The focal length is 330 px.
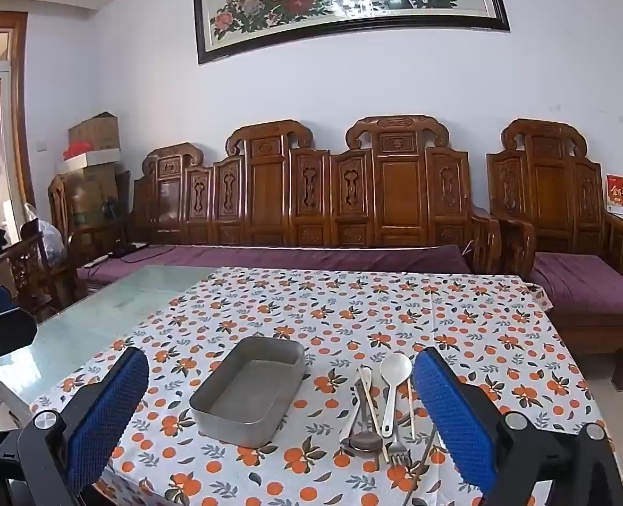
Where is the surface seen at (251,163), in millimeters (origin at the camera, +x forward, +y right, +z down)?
(1780, -334, -507)

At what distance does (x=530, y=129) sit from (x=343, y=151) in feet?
3.331

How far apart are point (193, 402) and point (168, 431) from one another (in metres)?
0.071

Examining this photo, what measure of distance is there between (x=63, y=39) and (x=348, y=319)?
294.6 centimetres

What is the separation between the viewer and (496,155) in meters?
1.388

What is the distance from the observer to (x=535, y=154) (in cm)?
130.6

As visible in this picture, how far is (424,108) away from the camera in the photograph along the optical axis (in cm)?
148.2

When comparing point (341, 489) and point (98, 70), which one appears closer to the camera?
point (341, 489)

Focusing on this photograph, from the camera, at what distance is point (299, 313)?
778 mm

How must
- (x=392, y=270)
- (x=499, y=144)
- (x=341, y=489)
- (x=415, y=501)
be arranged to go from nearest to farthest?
(x=415, y=501) → (x=341, y=489) → (x=392, y=270) → (x=499, y=144)

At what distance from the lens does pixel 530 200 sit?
1.336 m

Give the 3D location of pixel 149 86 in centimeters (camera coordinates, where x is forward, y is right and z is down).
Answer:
(188.8, -111.5, -119.2)

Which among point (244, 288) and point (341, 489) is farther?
point (244, 288)

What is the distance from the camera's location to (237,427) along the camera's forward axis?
1.243 ft

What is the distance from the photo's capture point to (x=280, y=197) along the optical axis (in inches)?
68.71

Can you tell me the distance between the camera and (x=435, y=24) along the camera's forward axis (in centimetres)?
129.9

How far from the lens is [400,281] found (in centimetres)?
91.0

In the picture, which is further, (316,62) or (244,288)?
(316,62)

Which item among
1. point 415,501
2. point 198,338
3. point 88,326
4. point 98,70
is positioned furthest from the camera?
point 98,70

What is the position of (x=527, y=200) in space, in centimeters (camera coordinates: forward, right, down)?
(134.2, 106.7, -25.9)

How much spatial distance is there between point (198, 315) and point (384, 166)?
1179mm

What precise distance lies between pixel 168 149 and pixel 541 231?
223.5 centimetres

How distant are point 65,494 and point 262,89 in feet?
6.352
